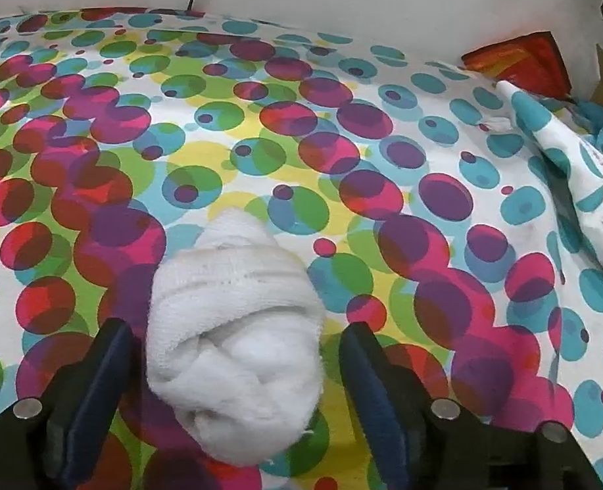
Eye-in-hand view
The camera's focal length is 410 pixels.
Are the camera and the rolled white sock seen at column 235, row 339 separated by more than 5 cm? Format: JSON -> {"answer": true}
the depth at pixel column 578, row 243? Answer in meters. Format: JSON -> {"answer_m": 0.174}
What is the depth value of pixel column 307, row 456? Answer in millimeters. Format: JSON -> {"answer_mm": 107}
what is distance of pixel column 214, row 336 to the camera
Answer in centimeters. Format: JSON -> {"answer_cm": 9.1}
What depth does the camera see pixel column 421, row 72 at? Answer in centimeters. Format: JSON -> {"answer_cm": 24.6}
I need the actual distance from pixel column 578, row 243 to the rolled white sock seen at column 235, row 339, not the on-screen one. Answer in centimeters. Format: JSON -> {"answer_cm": 18.1}
